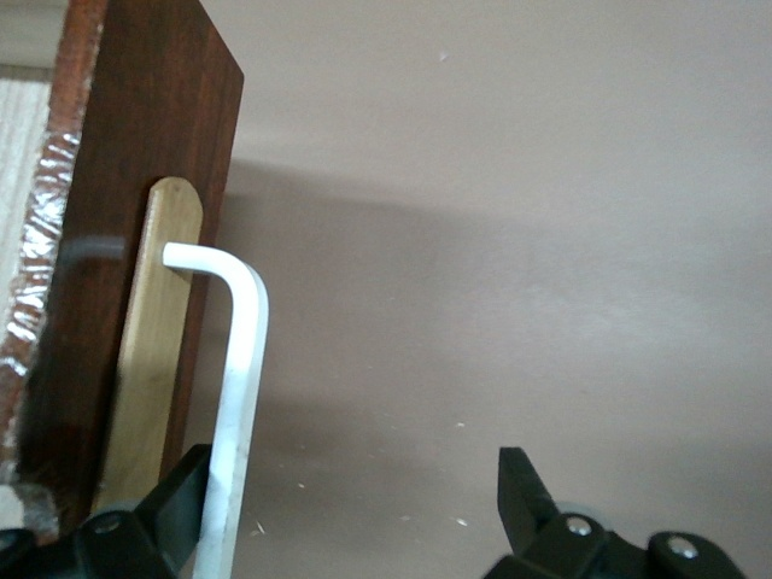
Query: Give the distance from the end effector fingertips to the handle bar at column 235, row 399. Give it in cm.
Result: 5.3
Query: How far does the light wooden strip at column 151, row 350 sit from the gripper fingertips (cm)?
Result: 8.1
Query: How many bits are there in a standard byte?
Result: Eight bits
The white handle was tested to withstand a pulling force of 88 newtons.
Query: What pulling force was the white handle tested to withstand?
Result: It was tested to withstand 88 newtons.
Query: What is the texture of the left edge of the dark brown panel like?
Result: It looks shiny and wrinkled, as if covered with clear tape or plastic.
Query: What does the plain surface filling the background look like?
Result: It is a smooth, greyish-beige surface with a few small pale flecks scattered on it.
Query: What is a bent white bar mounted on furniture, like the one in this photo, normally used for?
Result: It is normally used as a handle for pulling something open.
